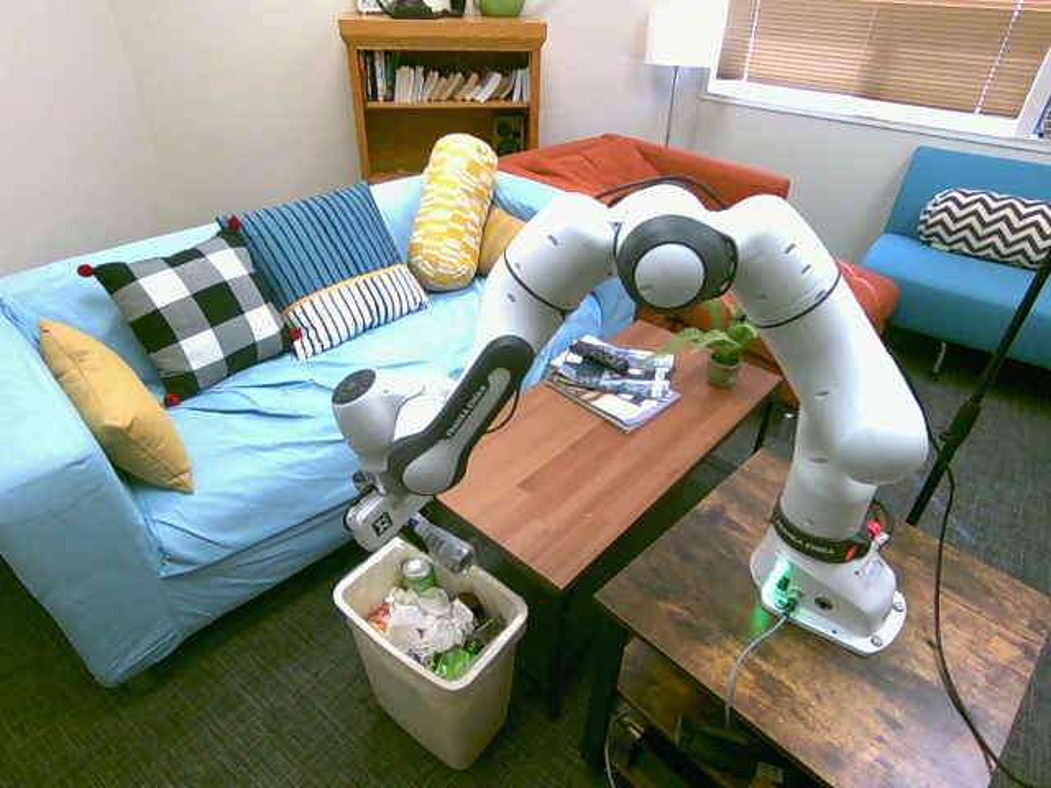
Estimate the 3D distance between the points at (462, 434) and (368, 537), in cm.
27.0
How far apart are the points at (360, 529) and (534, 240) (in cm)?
48.8
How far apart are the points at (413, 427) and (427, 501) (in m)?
0.25
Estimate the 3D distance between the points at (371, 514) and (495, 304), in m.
0.38
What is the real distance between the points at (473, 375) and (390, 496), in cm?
29.7
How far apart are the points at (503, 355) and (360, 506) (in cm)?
35.2
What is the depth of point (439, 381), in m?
0.90
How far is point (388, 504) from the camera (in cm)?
96.5
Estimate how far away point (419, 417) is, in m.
0.84
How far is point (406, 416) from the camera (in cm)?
85.7
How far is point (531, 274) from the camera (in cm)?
74.4
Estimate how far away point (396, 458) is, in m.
0.82
